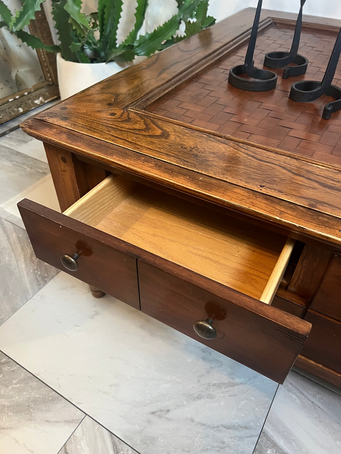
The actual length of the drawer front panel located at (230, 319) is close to 23.0 cm.
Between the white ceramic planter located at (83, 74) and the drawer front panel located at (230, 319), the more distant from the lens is the white ceramic planter.
